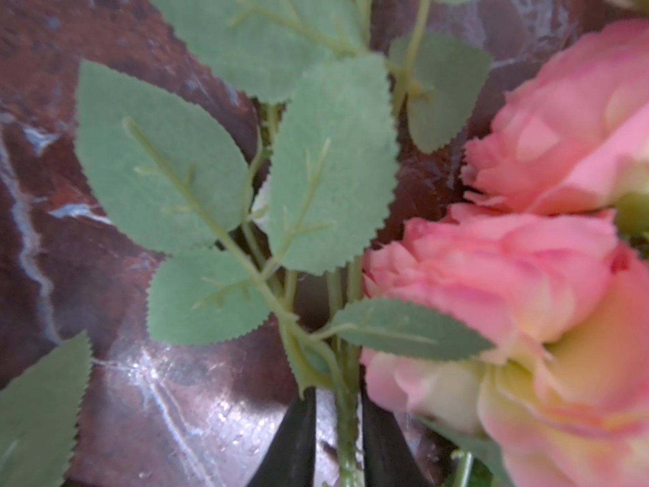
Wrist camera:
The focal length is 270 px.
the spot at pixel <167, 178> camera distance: 7.7 cm.
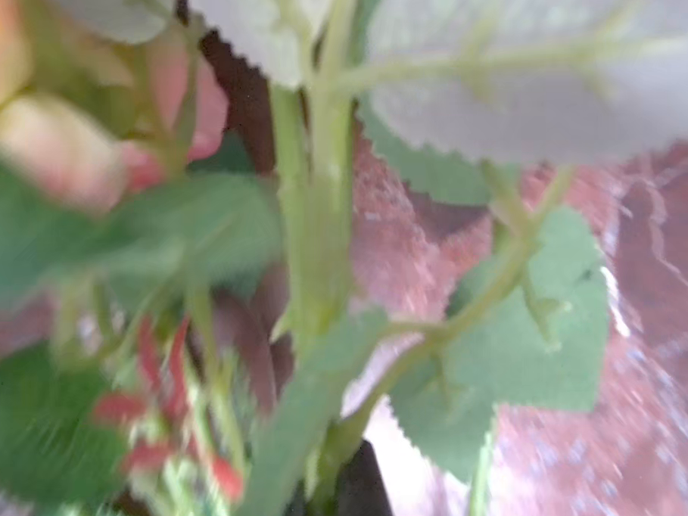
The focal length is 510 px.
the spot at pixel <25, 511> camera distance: 14.8 cm.
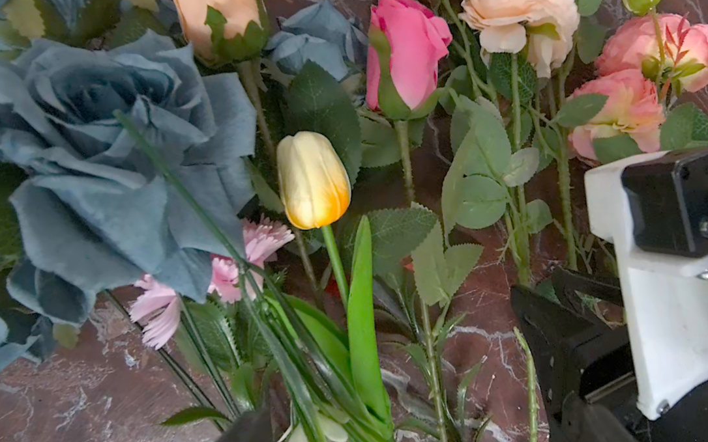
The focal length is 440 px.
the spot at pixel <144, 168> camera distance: 15.6 cm.
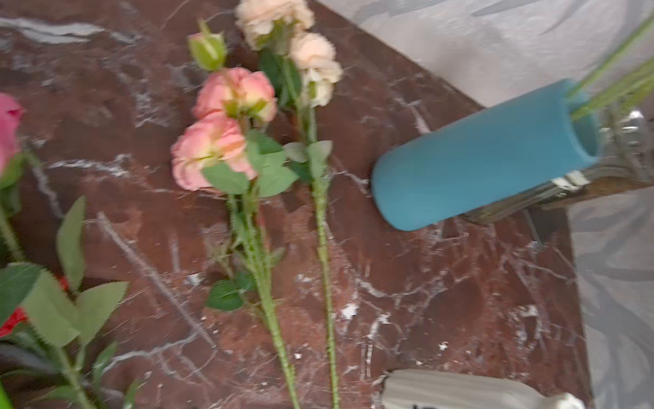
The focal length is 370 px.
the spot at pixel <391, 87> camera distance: 54.6 cm.
